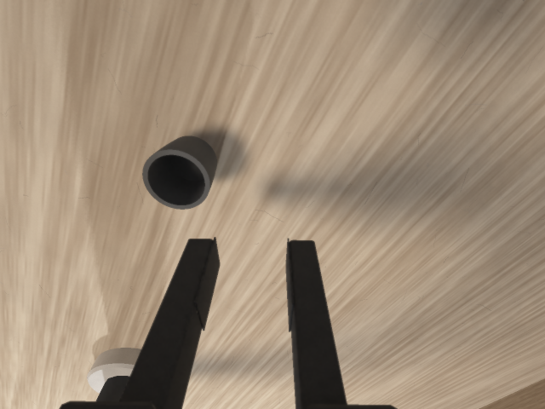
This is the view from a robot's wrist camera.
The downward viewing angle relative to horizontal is 59 degrees.
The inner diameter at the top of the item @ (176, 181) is 0.03 m.
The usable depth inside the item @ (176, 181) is 0.03 m.
